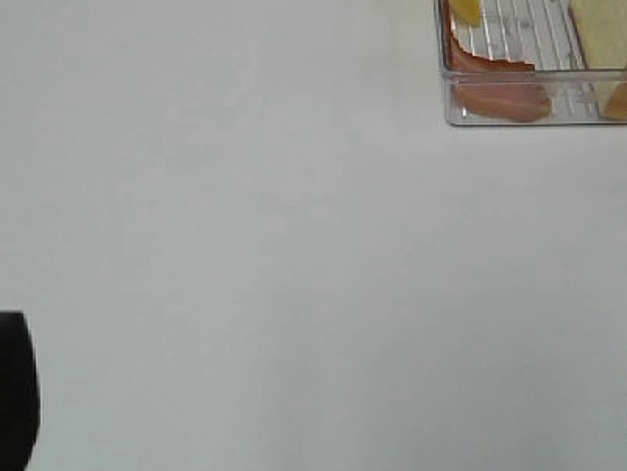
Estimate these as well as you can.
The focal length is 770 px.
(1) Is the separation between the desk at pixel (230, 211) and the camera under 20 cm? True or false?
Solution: False.
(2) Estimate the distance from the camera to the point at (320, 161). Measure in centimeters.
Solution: 45.5 cm.
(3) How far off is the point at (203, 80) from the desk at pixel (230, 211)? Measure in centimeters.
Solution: 10.9 cm.
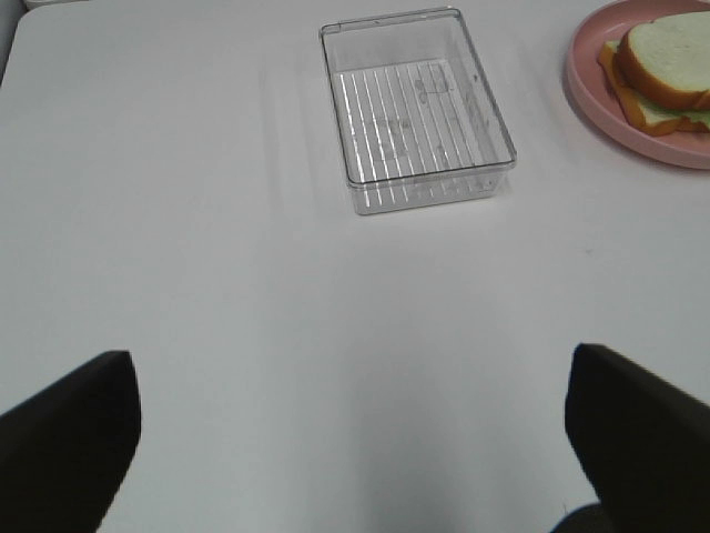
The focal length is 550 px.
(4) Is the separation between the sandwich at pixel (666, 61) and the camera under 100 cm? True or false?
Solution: True.
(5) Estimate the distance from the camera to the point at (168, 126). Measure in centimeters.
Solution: 50.9 cm.
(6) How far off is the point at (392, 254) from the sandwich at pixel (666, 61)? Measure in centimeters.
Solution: 28.1 cm.
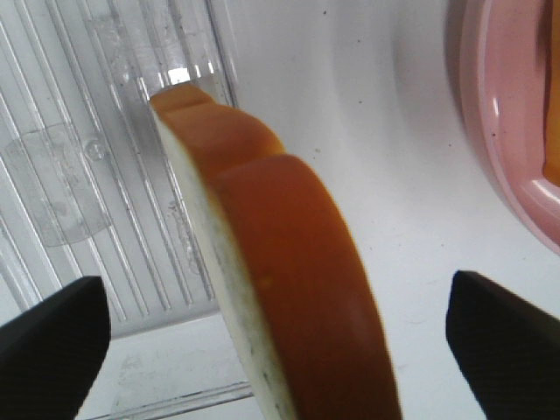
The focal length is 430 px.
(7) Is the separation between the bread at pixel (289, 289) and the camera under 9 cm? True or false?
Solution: True.
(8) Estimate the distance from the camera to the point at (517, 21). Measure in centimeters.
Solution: 18.0 cm.
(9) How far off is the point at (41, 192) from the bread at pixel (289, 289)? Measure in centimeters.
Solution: 16.1 cm.
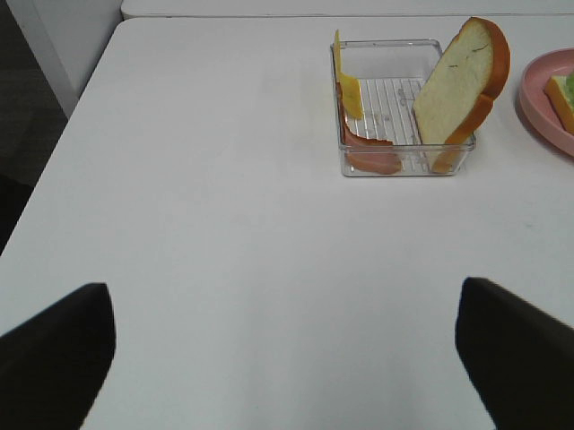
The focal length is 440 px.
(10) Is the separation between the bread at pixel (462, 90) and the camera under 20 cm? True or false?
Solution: False.
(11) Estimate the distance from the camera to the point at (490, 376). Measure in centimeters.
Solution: 10.6 cm.
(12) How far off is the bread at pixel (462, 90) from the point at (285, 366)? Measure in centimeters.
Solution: 30.3 cm.
